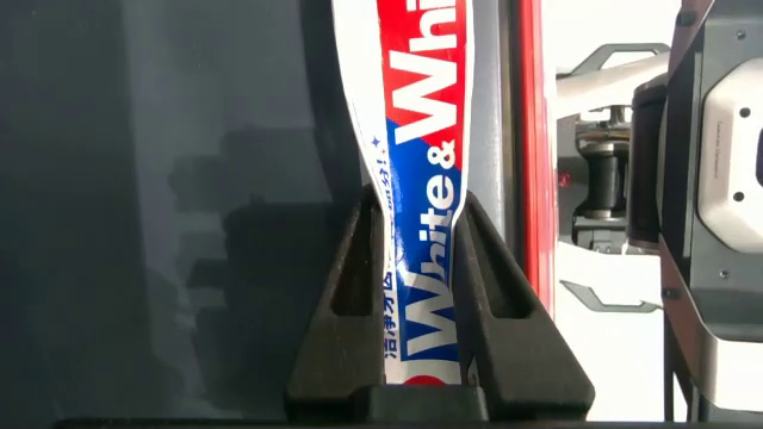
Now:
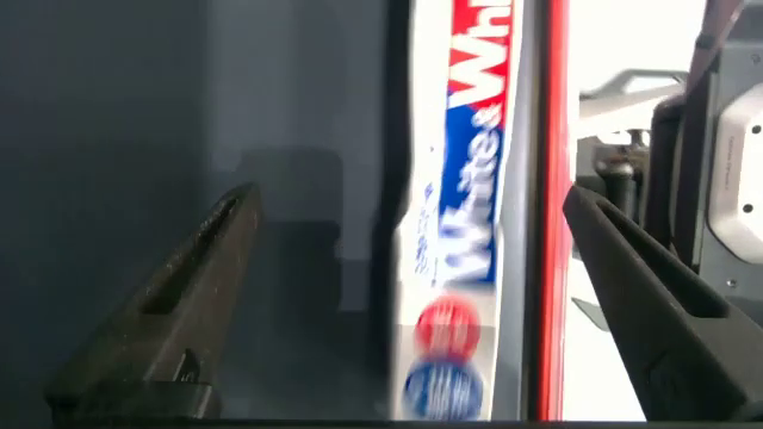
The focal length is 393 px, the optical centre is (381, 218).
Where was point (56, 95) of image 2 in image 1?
out of view
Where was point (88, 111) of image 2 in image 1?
out of view
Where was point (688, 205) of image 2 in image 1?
[676, 195]
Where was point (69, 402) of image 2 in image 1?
on the gripper
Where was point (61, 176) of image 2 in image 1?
out of view
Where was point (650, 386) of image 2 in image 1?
on the gripper
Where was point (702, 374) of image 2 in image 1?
on the gripper
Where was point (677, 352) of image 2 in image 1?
on the gripper
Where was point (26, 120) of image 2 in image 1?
out of view
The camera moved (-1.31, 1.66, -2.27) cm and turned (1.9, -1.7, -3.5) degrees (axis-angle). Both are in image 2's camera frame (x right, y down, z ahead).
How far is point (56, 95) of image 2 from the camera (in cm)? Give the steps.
In image 1: out of view, so can't triangulate
Estimated depth ~ 20.0 cm
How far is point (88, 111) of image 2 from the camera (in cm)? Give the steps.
In image 1: out of view, so can't triangulate
Estimated depth ~ 20.2 cm
